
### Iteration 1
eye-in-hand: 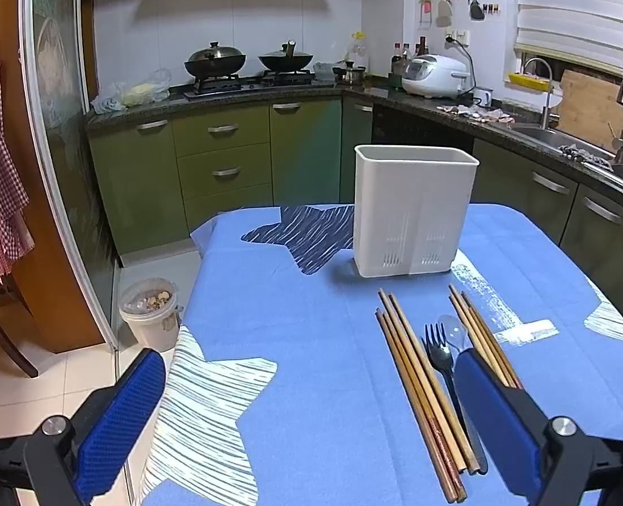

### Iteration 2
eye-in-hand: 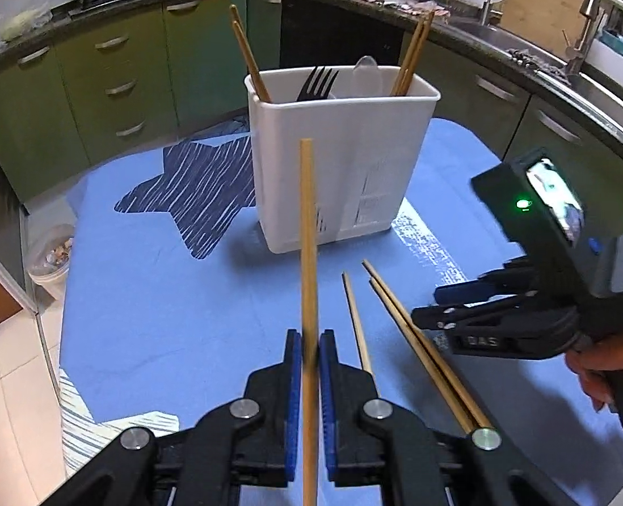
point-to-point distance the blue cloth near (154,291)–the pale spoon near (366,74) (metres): 0.27
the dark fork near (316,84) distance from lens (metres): 0.26
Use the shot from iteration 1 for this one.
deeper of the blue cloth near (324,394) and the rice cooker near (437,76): rice cooker
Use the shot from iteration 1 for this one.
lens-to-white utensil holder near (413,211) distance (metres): 0.40
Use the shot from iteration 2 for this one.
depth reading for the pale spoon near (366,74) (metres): 0.27
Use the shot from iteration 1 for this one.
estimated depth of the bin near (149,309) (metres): 1.20
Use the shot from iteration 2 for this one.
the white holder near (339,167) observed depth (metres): 0.26
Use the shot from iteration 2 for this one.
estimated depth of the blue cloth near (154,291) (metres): 0.30
